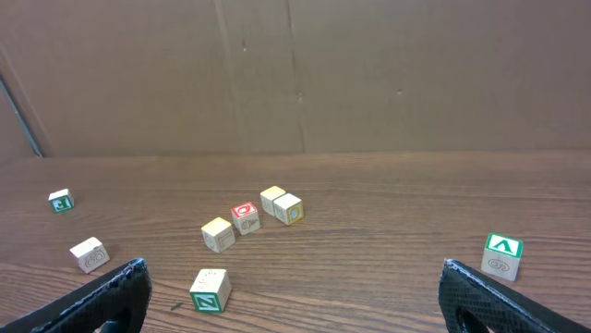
In camera coordinates, the spot at x=128, y=191 has a depth of 59.7 cm.
When the spot at x=233, y=251 and the green-marked block located at x=210, y=289 are compared by distance to the camera, the closer is the green-marked block located at x=210, y=289.
A string stretched from the green-marked block located at x=210, y=289 to the spot at x=233, y=251 would measure 9.4 cm.
Along the optical axis, the spot at x=20, y=106 is offset behind the spot at x=96, y=245 by 46.0 cm.
The depth of the spot at x=145, y=26 is 63.1 cm.
The real-world distance between the spot at x=96, y=245 and the spot at x=128, y=191 is approximately 22.4 cm.
The spot at x=77, y=34 is at a depth of 68.8 cm.
